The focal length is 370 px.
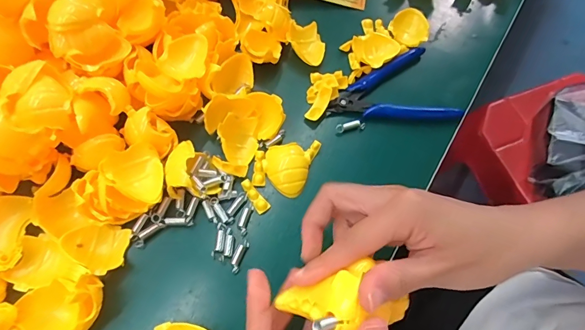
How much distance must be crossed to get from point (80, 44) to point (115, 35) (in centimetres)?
3.0

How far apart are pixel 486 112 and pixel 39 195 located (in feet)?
2.210

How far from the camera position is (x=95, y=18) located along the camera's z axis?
0.915 feet

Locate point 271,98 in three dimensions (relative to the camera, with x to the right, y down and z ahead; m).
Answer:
(-0.018, -0.057, 0.318)

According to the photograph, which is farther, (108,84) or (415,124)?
(415,124)

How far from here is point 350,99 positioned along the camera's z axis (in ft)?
1.113

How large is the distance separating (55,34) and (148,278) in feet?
0.626

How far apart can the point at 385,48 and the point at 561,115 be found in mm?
403

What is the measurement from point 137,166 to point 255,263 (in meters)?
0.115

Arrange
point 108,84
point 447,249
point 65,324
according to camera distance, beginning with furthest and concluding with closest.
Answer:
point 108,84 > point 65,324 > point 447,249

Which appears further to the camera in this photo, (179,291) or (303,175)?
(303,175)

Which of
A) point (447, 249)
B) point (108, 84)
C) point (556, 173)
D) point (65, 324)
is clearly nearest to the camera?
point (447, 249)

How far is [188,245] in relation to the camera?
29.1cm

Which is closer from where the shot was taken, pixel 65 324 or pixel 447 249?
pixel 447 249

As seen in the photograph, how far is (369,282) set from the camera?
0.192m

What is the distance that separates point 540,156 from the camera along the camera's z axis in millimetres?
579

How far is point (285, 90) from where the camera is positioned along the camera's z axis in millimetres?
362

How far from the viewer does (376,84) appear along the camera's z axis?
0.355 m

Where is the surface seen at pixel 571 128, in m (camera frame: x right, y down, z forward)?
(0.426, -0.056, 0.569)

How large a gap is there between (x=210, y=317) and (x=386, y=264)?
0.139 metres

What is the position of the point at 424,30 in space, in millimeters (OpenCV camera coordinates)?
(131, -133, 371)

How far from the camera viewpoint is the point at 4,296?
26.0 cm

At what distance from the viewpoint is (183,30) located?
1.119 feet
